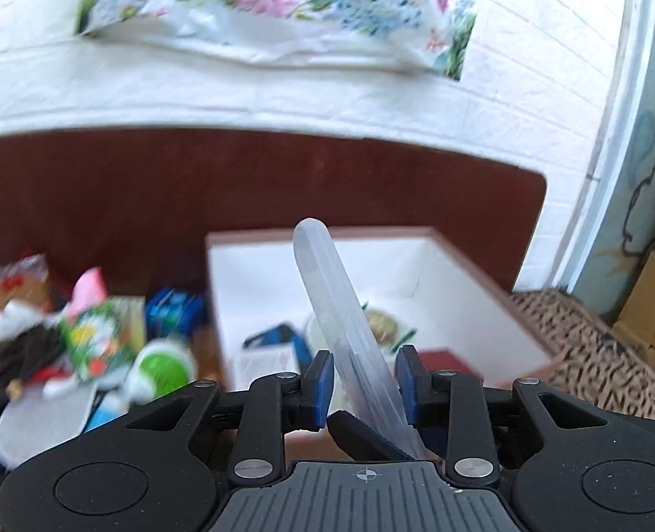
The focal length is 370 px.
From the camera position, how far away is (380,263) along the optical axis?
0.509 m

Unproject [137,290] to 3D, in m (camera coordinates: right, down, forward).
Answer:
(-0.236, 0.030, 0.421)

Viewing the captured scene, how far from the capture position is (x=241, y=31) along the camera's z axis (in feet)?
1.074

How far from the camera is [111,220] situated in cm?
37.1

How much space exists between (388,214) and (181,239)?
263 mm

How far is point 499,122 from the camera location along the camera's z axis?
20.43 inches

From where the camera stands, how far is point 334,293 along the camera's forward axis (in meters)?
0.155

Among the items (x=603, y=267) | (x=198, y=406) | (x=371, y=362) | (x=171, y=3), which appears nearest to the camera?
(x=198, y=406)

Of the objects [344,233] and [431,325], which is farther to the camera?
[431,325]

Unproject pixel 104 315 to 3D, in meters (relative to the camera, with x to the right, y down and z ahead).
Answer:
(-0.214, 0.046, 0.310)

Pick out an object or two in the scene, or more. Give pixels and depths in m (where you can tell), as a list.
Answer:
- clear plastic tube (334, 300)
- open brown box (258, 290): 0.464 m
- dark red board (98, 200): 0.355 m
- green packet (98, 336): 0.298 m

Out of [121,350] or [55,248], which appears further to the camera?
[55,248]

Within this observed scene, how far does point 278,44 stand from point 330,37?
0.058 meters

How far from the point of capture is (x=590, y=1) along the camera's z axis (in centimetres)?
44.4

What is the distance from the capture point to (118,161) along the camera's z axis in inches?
13.58

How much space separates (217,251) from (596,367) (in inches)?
22.89

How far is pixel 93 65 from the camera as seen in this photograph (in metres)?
0.299

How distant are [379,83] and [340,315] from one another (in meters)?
0.377
